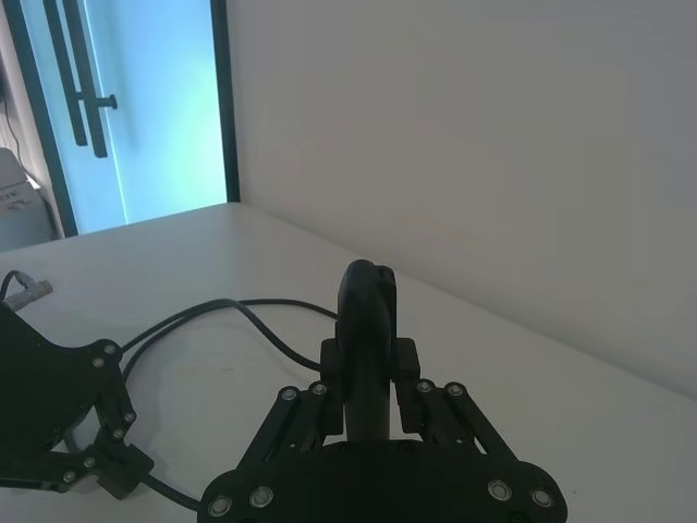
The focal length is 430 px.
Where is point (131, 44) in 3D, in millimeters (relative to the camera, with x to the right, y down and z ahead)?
(-465, -461, 898)

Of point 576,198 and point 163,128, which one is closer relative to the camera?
point 576,198

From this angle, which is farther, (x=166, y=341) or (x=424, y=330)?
(x=424, y=330)

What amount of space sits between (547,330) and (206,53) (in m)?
0.673

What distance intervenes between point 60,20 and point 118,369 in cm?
119.9

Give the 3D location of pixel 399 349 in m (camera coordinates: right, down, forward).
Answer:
(0.018, 0.033, 0.162)

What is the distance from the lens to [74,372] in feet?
0.757

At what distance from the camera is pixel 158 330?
1.284 ft

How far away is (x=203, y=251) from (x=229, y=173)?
241mm

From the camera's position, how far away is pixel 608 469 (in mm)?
281

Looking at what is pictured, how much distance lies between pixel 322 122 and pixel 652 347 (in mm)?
449

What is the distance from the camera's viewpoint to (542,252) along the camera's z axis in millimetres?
420

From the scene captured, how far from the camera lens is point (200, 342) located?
1.244ft

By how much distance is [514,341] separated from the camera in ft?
1.363

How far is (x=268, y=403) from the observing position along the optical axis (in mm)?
316

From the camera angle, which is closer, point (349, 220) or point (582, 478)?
point (582, 478)

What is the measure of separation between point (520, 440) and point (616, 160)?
239 mm

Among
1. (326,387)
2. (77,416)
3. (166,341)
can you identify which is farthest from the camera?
(166,341)

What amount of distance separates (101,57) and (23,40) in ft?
2.132

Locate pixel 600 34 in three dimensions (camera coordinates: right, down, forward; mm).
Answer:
(196, -178, 332)

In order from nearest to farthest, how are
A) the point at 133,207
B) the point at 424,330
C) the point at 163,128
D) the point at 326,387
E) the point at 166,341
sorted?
the point at 326,387 < the point at 166,341 < the point at 424,330 < the point at 163,128 < the point at 133,207

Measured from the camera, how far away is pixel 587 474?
0.905ft

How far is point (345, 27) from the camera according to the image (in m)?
0.498
